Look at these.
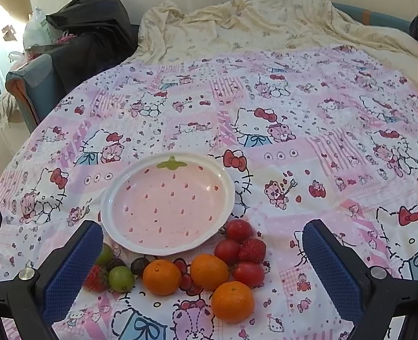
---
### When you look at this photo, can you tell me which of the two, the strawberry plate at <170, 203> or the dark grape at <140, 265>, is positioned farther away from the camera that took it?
strawberry plate

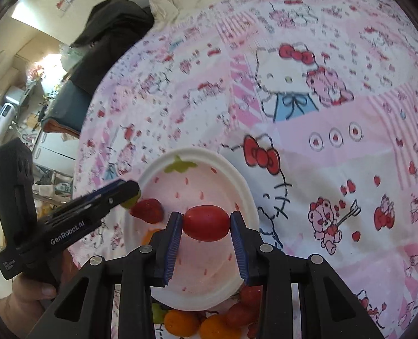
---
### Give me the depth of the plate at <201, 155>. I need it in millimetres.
198

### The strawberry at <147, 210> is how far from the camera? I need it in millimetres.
208

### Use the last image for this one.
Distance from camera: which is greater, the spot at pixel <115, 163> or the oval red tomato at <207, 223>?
spot at pixel <115, 163>

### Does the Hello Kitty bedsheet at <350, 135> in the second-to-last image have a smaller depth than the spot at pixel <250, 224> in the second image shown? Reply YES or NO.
NO

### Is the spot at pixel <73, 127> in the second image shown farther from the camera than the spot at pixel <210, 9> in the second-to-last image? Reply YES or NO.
NO

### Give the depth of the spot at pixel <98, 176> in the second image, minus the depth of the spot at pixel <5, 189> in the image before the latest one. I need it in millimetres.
-58

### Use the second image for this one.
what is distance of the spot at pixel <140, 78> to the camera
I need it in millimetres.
376

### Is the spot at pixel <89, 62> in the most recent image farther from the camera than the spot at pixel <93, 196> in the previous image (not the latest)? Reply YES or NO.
YES

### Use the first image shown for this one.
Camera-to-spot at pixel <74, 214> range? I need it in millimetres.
355

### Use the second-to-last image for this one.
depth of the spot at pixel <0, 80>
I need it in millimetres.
1923

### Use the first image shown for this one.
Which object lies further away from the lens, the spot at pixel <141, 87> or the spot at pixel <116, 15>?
spot at pixel <116, 15>

